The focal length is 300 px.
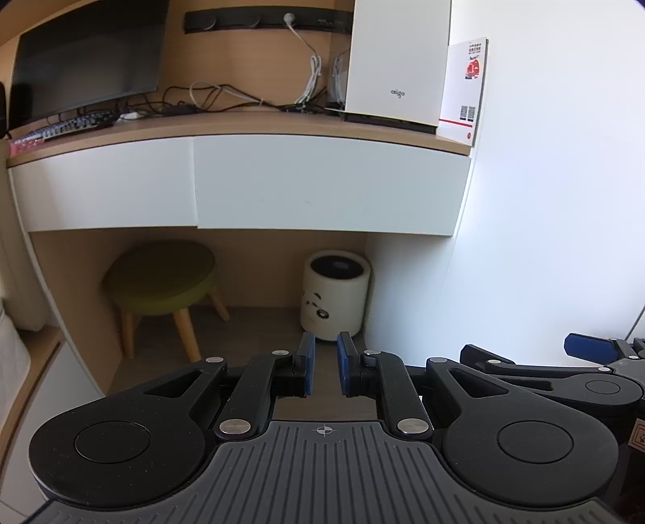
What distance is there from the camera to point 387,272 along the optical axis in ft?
3.426

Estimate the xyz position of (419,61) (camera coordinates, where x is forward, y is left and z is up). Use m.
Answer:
(0.499, -0.202, 0.437)

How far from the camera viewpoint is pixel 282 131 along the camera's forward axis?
449 mm

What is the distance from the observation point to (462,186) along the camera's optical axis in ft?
1.723

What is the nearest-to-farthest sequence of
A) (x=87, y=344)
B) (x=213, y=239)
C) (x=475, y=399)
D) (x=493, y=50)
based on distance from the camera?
(x=475, y=399) < (x=493, y=50) < (x=87, y=344) < (x=213, y=239)

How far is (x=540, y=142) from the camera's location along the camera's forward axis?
0.331 meters

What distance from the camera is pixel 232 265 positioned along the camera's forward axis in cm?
133.8

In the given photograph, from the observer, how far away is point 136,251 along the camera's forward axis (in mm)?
1098

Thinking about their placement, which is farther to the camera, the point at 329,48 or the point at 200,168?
the point at 329,48

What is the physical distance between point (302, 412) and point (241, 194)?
792 mm

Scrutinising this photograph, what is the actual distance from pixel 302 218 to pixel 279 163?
10.6 centimetres

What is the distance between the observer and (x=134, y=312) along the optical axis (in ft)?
2.798

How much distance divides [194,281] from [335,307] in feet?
1.745

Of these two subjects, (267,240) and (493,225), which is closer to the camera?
(493,225)

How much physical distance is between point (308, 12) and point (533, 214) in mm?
1039

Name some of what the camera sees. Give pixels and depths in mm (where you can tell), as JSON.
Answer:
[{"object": "monitor", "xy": [88, 57]}, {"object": "white box", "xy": [399, 61], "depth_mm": 506}, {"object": "green stool", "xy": [161, 278], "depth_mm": 939}, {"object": "white bin", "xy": [334, 298], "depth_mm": 1130}]

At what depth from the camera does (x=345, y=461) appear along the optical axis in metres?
0.051

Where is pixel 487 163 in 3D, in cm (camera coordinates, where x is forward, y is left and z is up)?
(46.9, -30.0, 19.5)
